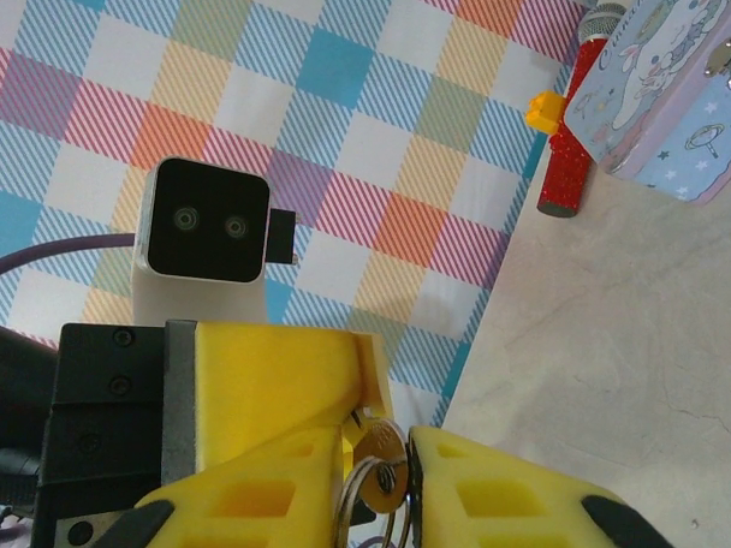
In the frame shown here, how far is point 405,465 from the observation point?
3.51 inches

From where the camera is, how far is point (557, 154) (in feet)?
1.621

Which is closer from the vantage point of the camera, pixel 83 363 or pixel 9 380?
pixel 83 363

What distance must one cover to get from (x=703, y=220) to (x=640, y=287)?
0.066 m

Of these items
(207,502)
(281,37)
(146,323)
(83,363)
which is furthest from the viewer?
(281,37)

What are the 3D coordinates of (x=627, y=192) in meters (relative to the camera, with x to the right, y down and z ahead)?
(0.233, -0.072, 0.417)

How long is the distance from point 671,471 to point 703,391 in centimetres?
5.4

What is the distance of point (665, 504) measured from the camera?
28.5 centimetres

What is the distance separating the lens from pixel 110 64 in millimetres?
613

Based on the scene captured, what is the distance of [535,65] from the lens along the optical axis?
2.229ft

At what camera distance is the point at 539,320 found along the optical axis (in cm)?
49.3

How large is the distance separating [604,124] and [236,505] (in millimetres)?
372

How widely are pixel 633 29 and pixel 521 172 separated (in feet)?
1.145

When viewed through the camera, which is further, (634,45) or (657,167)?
(634,45)

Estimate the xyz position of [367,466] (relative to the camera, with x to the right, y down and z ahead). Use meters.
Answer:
(0.000, 0.035, 0.086)

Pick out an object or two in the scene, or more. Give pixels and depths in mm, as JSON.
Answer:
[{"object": "brass key", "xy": [379, 476], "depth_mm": 89}]

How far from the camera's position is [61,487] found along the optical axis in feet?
0.419

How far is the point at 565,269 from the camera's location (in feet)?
1.559
